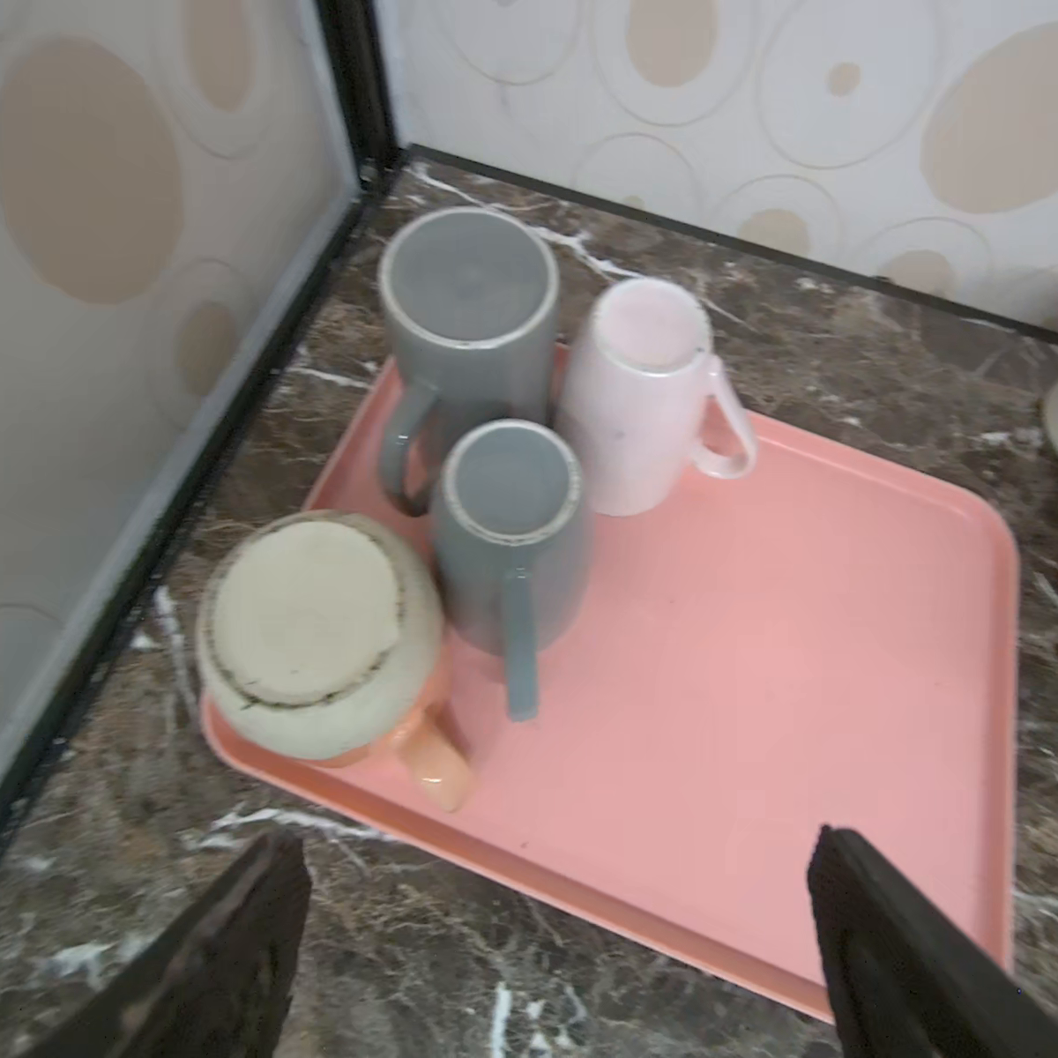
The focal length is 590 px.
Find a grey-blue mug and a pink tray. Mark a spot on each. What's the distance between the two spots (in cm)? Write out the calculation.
Grey-blue mug: at (511, 516), depth ≈ 22.2 cm
Pink tray: at (776, 681), depth ≈ 30.9 cm
Difference in the image plane ≈ 15.3 cm
Depth difference = 30.9 − 22.2 = 8.7 cm
Straight-line distance = √(difference in the image plane² + depth difference²) = √(15.3² + 8.7²) = 17.6 cm
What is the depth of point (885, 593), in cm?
33.3
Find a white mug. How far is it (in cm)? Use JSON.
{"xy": [647, 372], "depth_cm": 25.3}
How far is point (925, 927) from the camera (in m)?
0.071
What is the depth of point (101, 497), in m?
0.333
